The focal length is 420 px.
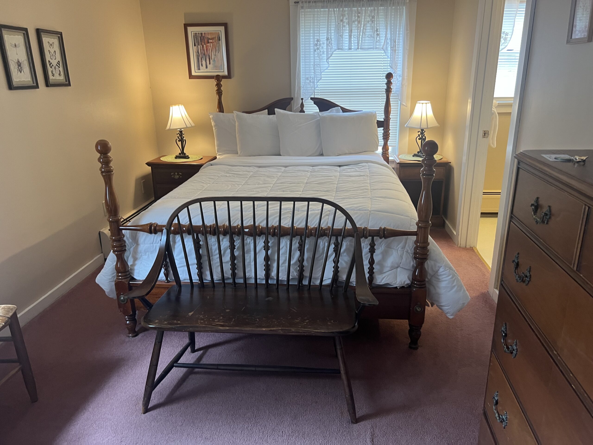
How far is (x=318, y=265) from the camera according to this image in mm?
2098

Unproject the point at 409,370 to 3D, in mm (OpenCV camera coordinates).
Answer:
(552, 721, 2049)

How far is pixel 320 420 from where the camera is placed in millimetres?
1766

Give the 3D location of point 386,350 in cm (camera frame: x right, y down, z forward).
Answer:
(47, 67, 220)

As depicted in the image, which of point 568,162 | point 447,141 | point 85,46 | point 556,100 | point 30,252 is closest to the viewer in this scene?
point 568,162

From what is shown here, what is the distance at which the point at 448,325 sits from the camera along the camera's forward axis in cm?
242

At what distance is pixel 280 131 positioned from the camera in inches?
142

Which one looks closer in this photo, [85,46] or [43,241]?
[43,241]

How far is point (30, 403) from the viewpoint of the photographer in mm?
1864

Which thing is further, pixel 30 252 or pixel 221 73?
pixel 221 73

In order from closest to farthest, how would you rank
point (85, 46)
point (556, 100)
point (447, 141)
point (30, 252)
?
point (556, 100), point (30, 252), point (85, 46), point (447, 141)

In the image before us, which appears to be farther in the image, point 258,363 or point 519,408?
point 258,363

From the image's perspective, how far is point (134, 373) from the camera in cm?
206

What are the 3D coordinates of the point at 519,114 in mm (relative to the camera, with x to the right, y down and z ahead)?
(1207, -586, 2273)

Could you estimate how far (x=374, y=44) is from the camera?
380 centimetres

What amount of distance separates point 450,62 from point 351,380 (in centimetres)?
305

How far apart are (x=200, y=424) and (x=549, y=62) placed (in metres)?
2.26

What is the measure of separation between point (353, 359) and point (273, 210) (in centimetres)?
86

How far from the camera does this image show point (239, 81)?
405 centimetres

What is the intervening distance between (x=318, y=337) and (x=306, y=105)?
2461mm

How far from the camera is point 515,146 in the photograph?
91.5 inches

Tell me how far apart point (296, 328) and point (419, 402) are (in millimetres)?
693

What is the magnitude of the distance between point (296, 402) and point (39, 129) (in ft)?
7.40
